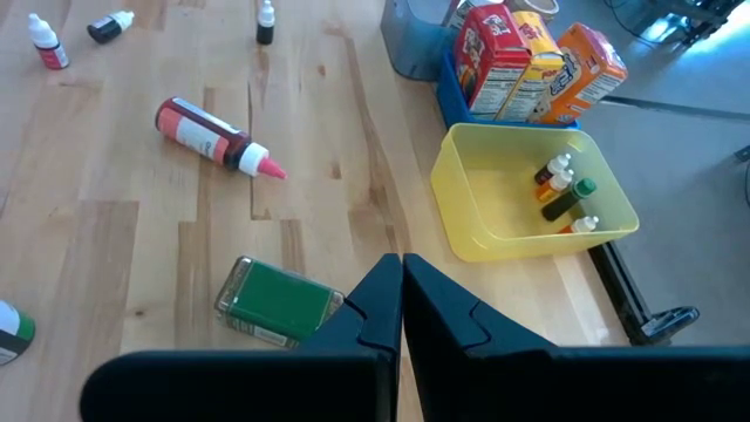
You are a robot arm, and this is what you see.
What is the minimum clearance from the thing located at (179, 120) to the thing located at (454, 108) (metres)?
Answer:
0.197 meters
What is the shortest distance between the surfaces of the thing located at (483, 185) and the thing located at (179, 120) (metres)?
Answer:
0.145 meters
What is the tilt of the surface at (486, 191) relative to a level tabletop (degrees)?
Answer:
0 degrees
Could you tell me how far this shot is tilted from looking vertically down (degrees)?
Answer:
34 degrees
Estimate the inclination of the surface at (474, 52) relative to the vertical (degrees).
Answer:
6 degrees
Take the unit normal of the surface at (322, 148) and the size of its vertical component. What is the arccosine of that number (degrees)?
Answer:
0 degrees
